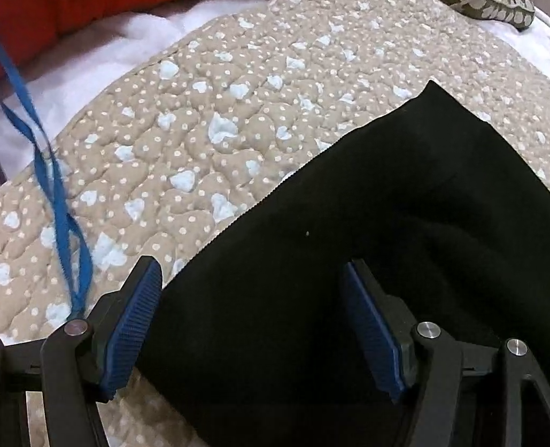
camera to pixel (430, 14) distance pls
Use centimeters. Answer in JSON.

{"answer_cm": 34}

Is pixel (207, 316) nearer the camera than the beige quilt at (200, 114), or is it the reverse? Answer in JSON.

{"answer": "pixel (207, 316)"}

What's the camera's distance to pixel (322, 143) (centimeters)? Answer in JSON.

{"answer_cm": 19}

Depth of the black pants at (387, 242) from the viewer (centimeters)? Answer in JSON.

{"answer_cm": 14}

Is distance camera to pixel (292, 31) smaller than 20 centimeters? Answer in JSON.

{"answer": false}

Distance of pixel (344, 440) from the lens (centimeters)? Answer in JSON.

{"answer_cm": 11}

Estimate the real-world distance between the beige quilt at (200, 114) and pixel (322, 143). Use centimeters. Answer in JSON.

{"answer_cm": 7}

